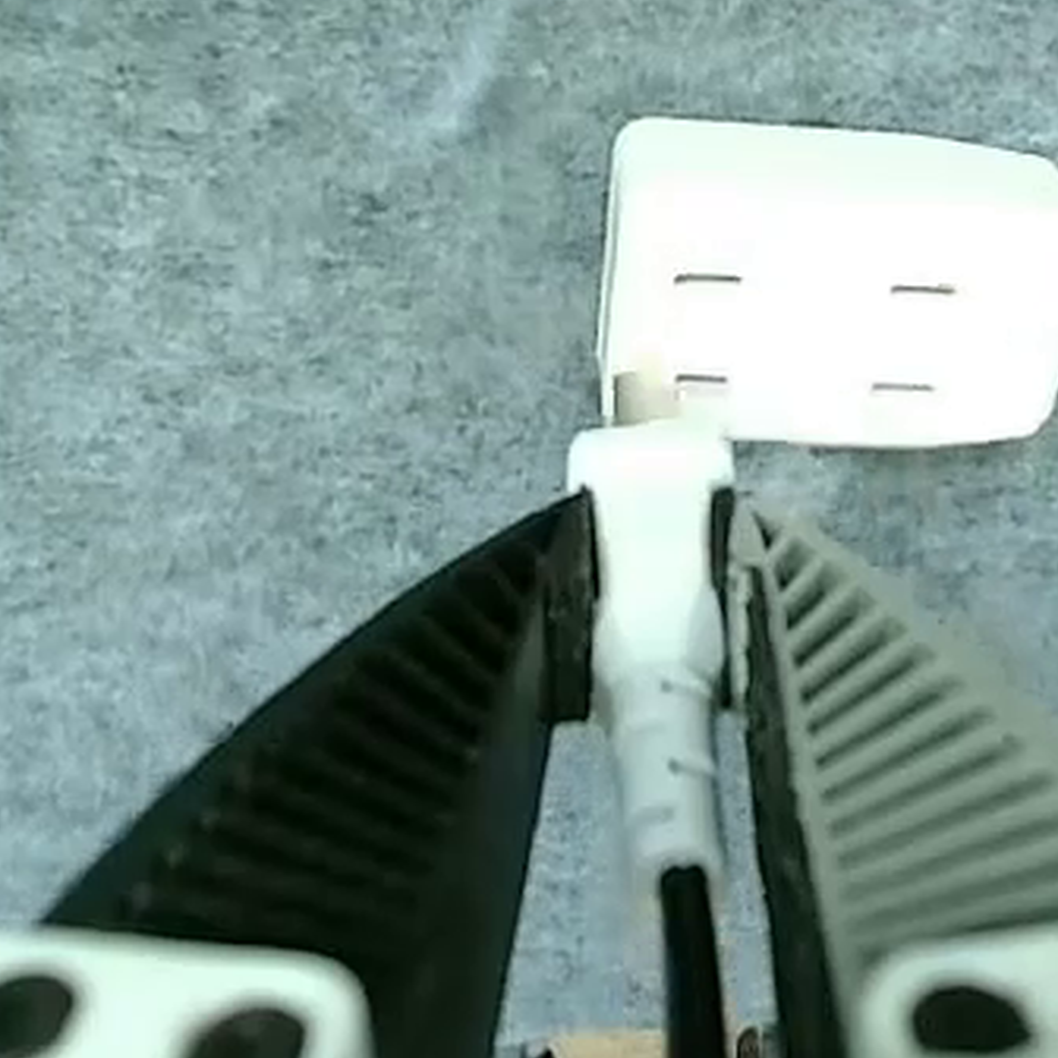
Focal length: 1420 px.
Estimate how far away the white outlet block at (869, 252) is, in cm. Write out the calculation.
Actual size ≈ 3.3 cm
Edge pixels: (856, 445), (878, 135)
Apparent size = √((878 - 856)² + (445 - 135)²) = 311 px
Distance from the camera = focal length · actual size / apparent size = 1420 · 3.3 / 311 = 15.1 cm
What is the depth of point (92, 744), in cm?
21.0
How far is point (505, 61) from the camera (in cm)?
15.1
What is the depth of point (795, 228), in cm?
14.1
